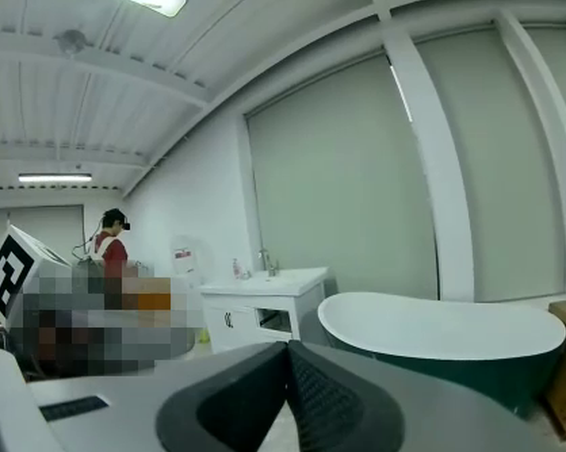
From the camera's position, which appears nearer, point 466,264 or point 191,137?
point 466,264

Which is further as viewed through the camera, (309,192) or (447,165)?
(309,192)

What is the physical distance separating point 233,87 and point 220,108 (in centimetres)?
43.2

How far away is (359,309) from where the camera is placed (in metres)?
1.224

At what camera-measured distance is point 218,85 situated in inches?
77.52

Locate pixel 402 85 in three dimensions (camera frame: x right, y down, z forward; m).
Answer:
(0.842, -1.026, 1.194)

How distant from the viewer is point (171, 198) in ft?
9.321

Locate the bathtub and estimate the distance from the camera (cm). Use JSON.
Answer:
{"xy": [444, 334], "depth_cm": 91.2}

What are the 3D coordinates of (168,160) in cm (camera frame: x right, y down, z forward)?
(-177.4, -103.7, 292.4)

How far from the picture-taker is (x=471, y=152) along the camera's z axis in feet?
3.489

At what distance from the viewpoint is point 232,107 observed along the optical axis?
2112mm

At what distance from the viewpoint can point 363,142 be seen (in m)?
1.502

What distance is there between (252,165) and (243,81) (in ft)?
2.837

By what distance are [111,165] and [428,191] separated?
4080 millimetres

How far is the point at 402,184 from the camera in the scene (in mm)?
1347

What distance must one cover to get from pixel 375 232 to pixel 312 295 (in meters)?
0.681

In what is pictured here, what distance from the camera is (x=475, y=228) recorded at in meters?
1.064

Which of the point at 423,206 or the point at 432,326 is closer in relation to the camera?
the point at 432,326
